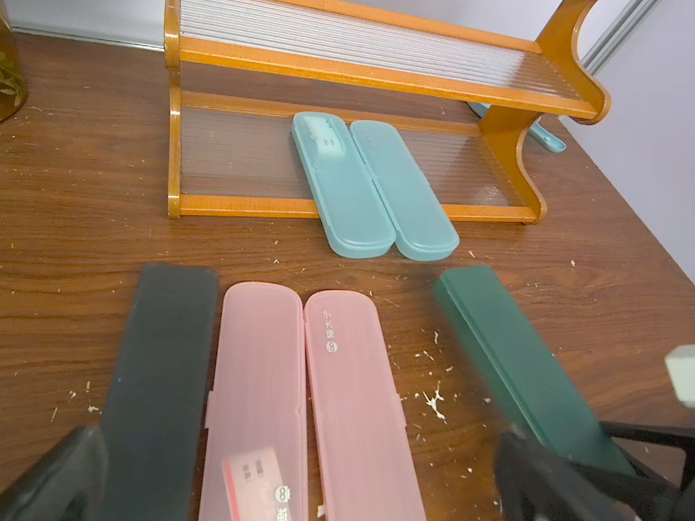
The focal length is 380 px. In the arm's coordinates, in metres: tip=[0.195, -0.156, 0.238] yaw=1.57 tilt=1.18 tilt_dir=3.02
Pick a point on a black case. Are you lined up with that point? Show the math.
Black case: at (162, 369)
Going straight down, the gripper lands at: (221, 509)
Error right in the image ≈ -0.055 m
Error up in the image ≈ 0.077 m
Image right, in the arm's axes = (cos(yaw), sin(yaw)) = (cos(1.57), sin(1.57)) = (0.001, 1.000)
Image up, in the arm's axes = (-sin(yaw), cos(yaw)) = (-1.000, 0.001)
Move = error right · image right + error up · image up = -0.055 · (0.001, 1.000) + 0.077 · (-1.000, 0.001) = (-0.077, -0.055) m
New position = tip + move = (0.195, -0.156) + (-0.077, -0.055) = (0.118, -0.211) m
Length of the move = √((-0.077)² + (-0.055)²) = 0.095 m
Lined up (within 0.02 m)? 0.095 ≥ 0.02, so no
